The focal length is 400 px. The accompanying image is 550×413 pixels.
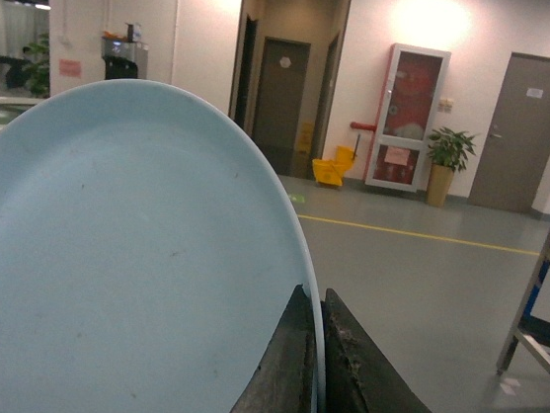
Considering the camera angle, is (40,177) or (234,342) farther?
(40,177)

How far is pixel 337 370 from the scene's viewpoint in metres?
0.075

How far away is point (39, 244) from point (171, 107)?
0.247ft

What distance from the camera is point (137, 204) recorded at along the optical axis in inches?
5.55

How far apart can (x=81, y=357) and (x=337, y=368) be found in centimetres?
9.4

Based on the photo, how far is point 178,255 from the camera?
5.08 inches

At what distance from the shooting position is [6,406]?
0.132 meters

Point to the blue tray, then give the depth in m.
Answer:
(123, 282), 0.133 m

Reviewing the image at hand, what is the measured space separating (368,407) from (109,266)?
0.342ft

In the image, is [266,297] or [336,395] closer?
[336,395]

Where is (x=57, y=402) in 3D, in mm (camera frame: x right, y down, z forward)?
(-70, 63, 126)

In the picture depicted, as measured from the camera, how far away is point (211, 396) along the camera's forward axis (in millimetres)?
110

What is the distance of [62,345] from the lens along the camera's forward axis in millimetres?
133

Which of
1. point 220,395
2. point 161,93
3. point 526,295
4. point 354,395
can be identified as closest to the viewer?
point 354,395

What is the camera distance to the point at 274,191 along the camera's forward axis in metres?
0.110

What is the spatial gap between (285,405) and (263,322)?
4.7 cm

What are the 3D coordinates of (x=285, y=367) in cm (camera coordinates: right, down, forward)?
(0.2, 2.9, 7.0)

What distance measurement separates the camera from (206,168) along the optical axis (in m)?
0.131
